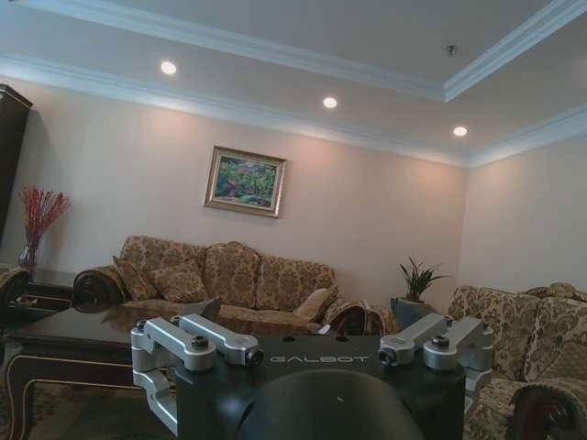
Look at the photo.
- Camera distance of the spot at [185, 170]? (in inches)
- Estimated at 142.7 inches.
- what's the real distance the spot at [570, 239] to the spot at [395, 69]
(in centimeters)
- Approximately 194.4 centimeters.
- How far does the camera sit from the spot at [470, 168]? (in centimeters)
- Depth: 417.9 centimeters.
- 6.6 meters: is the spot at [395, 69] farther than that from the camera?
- No.
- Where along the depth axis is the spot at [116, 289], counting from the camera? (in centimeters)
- The spot at [116, 289] sits about 263.7 centimeters away.
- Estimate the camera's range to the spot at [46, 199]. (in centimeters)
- It's about 328.9 centimeters away.
